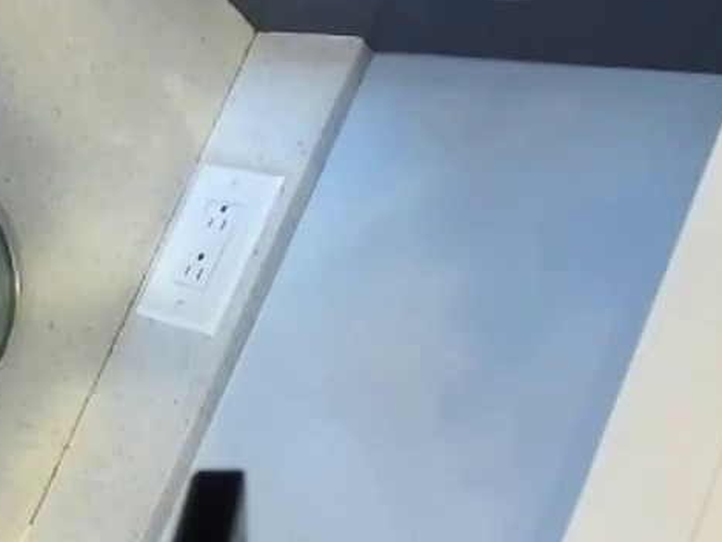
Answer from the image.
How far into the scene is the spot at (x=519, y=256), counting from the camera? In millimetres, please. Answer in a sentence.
The estimated depth of the spot at (x=519, y=256) from the camera is 716 mm.
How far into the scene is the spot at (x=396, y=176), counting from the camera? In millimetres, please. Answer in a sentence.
The estimated depth of the spot at (x=396, y=176) from the camera is 790 mm.
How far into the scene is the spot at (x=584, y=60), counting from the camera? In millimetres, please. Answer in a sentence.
The estimated depth of the spot at (x=584, y=60) from the camera is 744 mm.
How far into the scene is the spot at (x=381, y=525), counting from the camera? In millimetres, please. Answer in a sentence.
The estimated depth of the spot at (x=381, y=525) from the camera is 676 mm.
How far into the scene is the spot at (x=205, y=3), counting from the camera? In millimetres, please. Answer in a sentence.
The estimated depth of the spot at (x=205, y=3) from the camera is 846 mm.
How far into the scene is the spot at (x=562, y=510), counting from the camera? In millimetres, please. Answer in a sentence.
The estimated depth of the spot at (x=562, y=510) from the camera is 630 mm.
